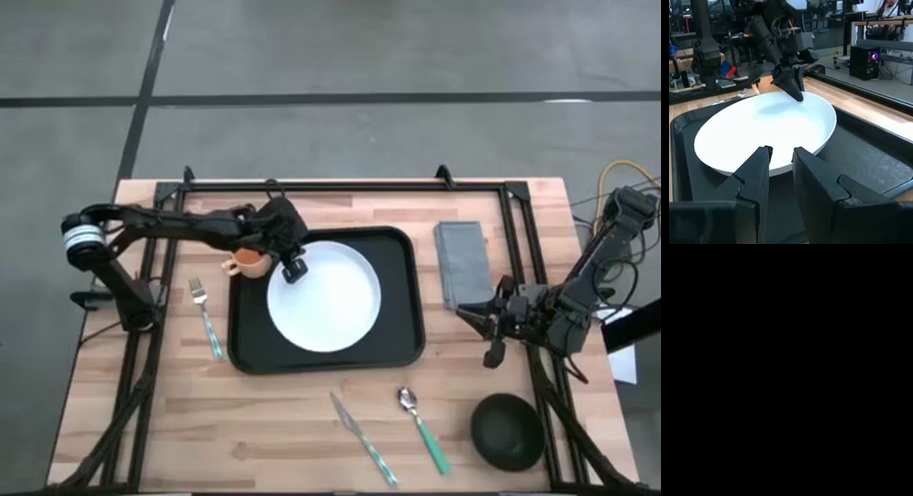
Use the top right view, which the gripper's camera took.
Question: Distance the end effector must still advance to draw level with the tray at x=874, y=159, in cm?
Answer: 20.4

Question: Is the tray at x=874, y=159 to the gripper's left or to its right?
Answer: right

